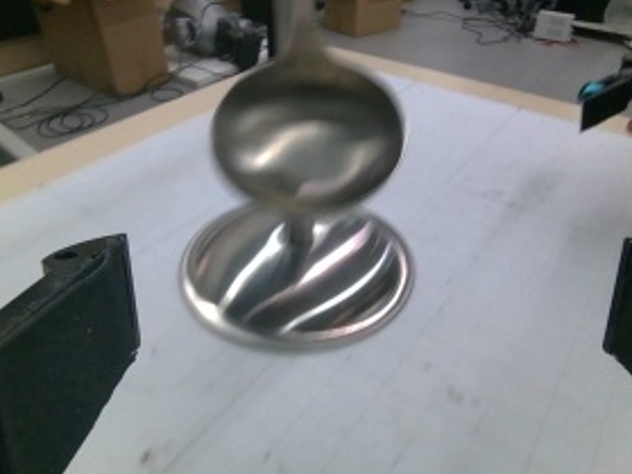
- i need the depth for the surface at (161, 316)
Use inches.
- 11.1 in
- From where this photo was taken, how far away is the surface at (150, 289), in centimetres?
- 29.9 cm
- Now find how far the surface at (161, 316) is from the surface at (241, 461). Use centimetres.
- 10.1 cm
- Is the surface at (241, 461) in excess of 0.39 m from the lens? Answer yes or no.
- No
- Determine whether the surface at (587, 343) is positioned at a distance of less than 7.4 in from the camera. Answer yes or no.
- No
